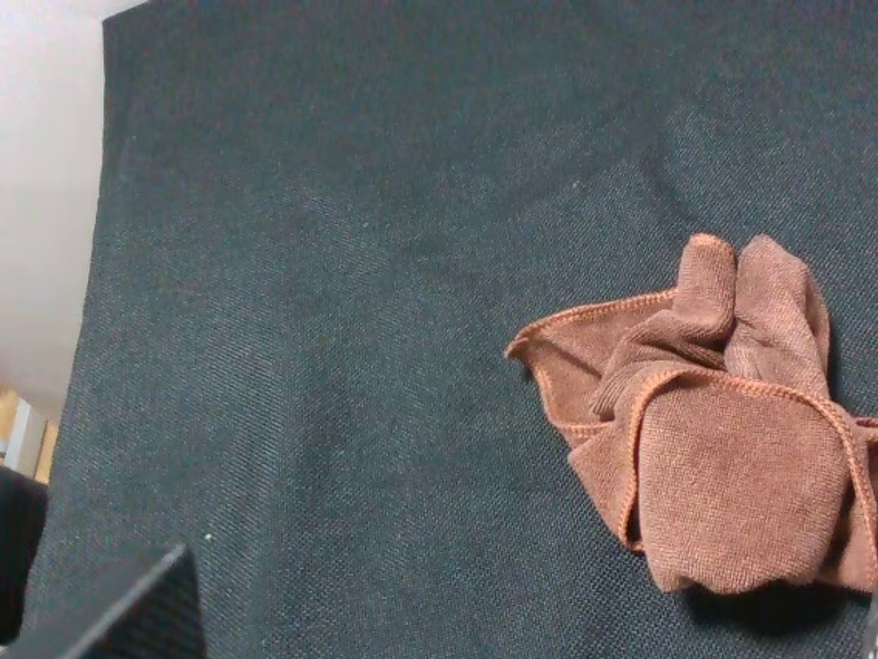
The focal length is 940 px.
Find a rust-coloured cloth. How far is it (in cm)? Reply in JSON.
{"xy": [728, 419], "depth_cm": 34.5}
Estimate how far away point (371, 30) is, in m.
0.58
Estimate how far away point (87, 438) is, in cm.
44.9
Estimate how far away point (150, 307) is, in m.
0.49
